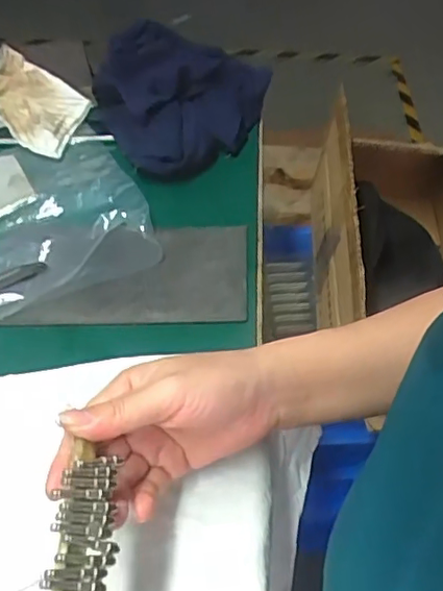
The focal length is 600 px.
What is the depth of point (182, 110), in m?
0.581
